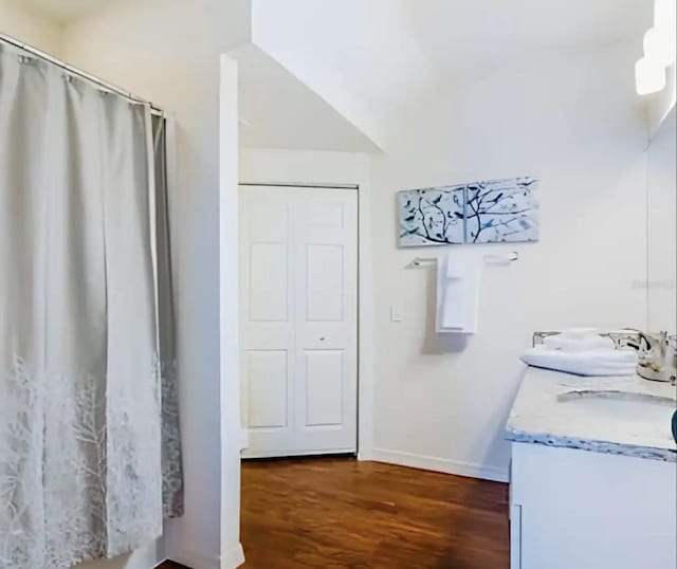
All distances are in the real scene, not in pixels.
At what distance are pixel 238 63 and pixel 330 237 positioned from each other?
5.01ft

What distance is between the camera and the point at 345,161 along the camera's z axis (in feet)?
11.1

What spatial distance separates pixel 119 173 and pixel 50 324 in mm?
601

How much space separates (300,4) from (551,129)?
5.25ft

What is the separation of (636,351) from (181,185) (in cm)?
196

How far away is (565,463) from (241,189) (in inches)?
108

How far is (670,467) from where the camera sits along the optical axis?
39.9 inches

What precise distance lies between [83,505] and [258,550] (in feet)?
2.76

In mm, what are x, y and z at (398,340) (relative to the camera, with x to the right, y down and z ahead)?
(393, 365, 3354)

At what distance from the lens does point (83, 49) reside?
2463 mm

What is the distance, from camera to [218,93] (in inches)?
80.6

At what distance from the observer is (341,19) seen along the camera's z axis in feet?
7.49

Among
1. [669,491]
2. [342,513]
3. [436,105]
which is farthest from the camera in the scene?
[436,105]

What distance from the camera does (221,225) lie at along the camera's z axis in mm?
2068

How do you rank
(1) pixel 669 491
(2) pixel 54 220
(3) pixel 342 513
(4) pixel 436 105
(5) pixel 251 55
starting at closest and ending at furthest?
(1) pixel 669 491
(2) pixel 54 220
(5) pixel 251 55
(3) pixel 342 513
(4) pixel 436 105

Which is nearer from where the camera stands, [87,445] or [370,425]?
[87,445]

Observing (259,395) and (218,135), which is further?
(259,395)

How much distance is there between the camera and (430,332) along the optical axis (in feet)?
10.7

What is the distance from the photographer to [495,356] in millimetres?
3059

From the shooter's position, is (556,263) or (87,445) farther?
(556,263)

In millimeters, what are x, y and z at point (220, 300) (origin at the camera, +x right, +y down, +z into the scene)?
(-477, 66, 2061)

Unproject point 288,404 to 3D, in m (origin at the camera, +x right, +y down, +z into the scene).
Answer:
(-0.34, 0.82, 3.46)

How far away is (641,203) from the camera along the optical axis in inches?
105
